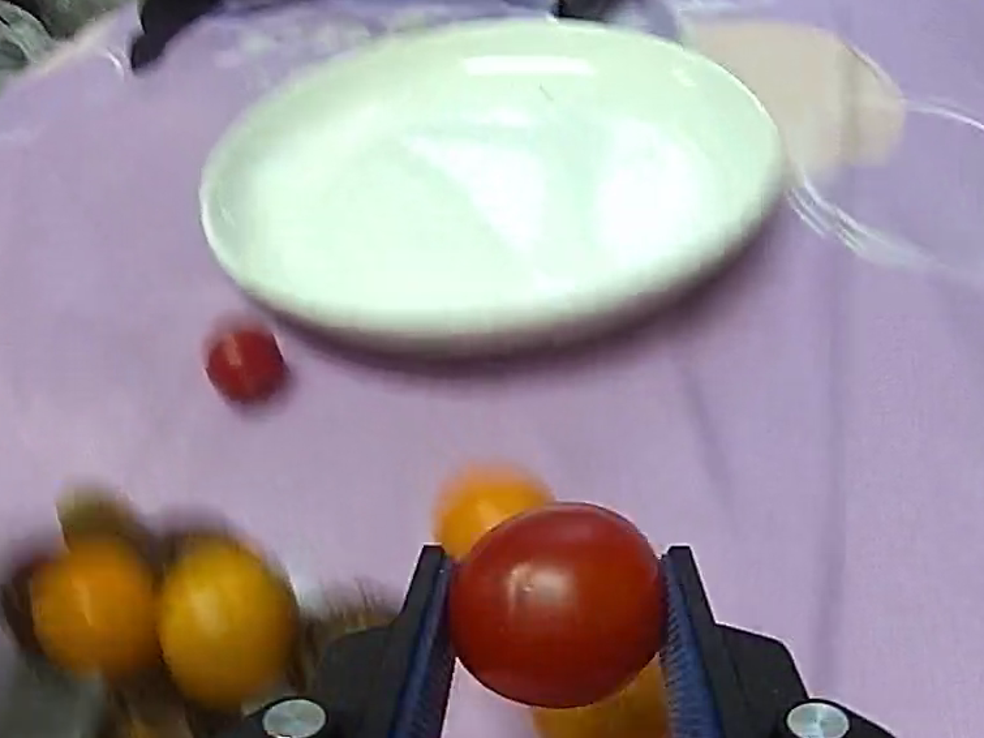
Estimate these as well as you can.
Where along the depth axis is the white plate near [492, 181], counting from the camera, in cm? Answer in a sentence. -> In camera coordinates, the white plate near [492, 181] has a depth of 36.6 cm.
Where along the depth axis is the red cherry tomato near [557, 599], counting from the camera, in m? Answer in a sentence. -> Measured from the camera, the red cherry tomato near [557, 599] is 0.101 m away.
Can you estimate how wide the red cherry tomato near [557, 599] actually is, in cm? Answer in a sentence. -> A gripper closing on the red cherry tomato near [557, 599] needs an opening of about 2.9 cm.
